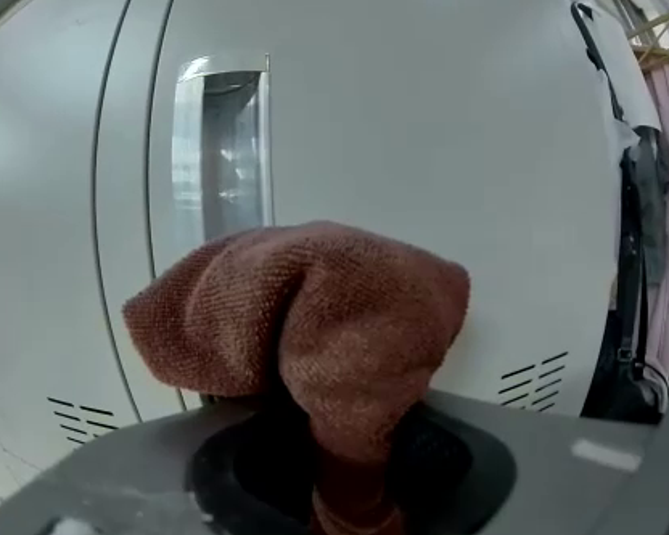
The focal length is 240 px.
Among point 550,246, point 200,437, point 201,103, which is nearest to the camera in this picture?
point 200,437

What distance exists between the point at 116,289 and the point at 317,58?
13.6 cm

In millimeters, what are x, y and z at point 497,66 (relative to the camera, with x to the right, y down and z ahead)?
(89, -108, 92)

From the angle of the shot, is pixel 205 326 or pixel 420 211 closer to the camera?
pixel 205 326

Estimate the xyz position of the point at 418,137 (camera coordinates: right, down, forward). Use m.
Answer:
(0.037, -0.056, 0.094)

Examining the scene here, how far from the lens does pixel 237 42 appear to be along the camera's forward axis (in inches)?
3.09

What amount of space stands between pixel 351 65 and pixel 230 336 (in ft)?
0.378

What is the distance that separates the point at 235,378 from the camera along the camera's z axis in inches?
2.54

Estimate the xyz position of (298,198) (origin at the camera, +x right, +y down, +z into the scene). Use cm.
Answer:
(-1.4, -2.7, 9.3)

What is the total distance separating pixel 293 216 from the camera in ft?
0.307

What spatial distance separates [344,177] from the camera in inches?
3.68

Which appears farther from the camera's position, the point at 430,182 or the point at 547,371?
the point at 547,371

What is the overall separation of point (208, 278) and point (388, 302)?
5.1 cm

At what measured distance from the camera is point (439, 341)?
2.61 inches

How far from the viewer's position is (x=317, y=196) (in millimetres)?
94

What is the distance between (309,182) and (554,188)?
13.6 centimetres

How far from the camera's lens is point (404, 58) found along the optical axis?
0.088m

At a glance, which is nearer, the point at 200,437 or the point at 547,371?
the point at 200,437

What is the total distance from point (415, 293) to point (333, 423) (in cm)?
4.2

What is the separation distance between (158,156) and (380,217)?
97 millimetres

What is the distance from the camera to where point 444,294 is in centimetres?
7.2

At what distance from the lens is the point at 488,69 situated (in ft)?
0.302

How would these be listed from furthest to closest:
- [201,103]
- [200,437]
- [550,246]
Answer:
[550,246] → [201,103] → [200,437]
